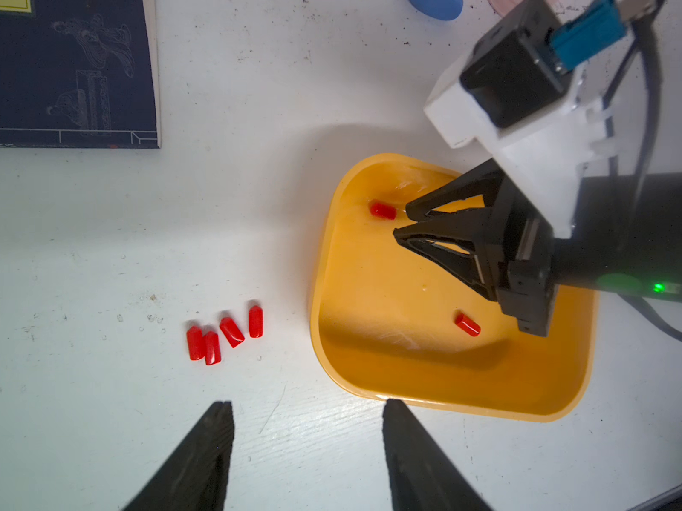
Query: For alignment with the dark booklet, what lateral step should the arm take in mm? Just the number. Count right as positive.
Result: -206
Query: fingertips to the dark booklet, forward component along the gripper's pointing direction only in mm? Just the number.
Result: 178
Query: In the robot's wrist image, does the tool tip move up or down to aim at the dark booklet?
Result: up
